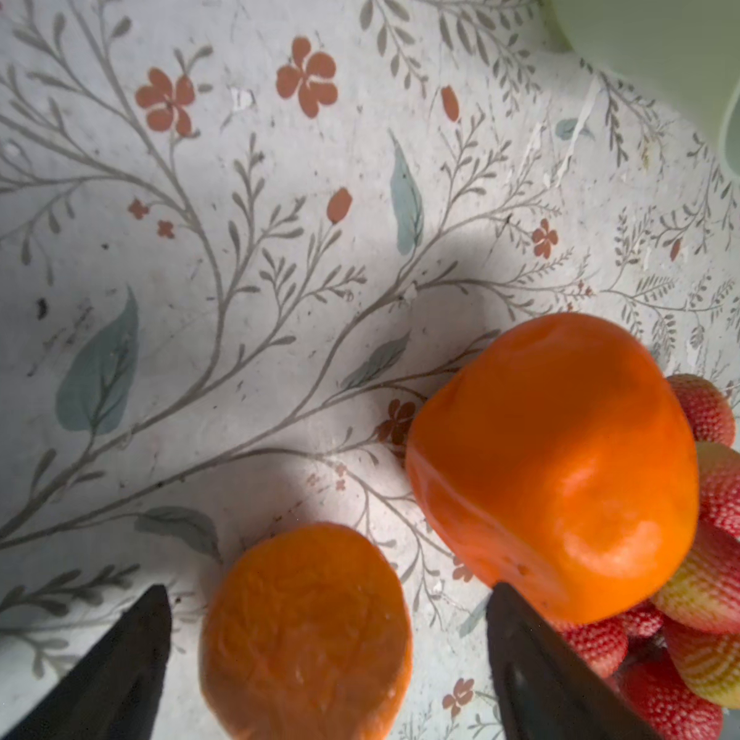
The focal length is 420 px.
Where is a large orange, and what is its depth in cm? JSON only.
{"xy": [550, 460], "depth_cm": 9.0}
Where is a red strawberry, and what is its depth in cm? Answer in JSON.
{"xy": [735, 669], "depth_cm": 14.7}
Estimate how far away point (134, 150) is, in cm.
9.0
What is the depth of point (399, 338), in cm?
13.4
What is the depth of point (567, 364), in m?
0.103
